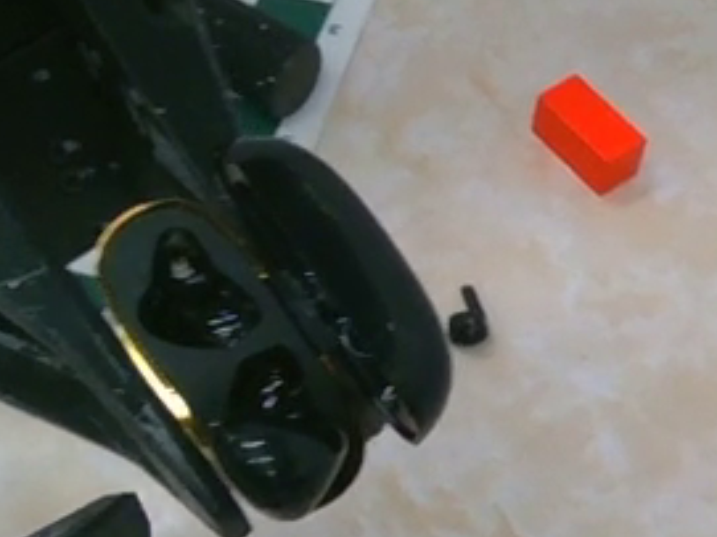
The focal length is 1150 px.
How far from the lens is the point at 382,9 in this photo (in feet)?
1.965

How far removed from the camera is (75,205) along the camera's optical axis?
0.776 feet

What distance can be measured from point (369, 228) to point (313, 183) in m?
0.010

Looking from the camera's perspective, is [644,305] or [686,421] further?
[644,305]

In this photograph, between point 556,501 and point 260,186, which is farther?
point 556,501

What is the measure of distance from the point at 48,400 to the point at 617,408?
0.301 meters

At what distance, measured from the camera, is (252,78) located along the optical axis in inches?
20.99

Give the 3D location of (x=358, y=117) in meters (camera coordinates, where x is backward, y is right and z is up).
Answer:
(-0.559, 0.002, 0.071)

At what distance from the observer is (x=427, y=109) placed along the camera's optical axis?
1.840 feet

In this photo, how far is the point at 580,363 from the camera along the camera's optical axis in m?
0.481

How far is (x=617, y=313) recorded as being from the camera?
49.5 cm

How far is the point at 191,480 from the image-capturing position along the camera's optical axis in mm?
192

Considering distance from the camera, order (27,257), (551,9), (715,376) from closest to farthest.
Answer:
(27,257)
(715,376)
(551,9)

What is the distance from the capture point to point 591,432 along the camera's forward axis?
462mm

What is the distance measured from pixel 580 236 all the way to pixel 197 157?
34.3 centimetres

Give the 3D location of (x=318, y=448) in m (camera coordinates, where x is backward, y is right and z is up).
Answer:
(-0.172, -0.005, -0.027)

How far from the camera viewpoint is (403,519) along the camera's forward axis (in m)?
0.444

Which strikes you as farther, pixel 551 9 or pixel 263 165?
pixel 551 9

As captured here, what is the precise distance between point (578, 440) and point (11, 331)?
0.980 feet

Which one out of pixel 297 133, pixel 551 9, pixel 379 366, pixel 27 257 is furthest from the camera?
pixel 551 9

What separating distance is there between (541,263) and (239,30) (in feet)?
0.562

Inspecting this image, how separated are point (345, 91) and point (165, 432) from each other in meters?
0.394

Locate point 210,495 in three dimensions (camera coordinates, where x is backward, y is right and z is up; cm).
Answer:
(-19.2, -2.4, -3.8)
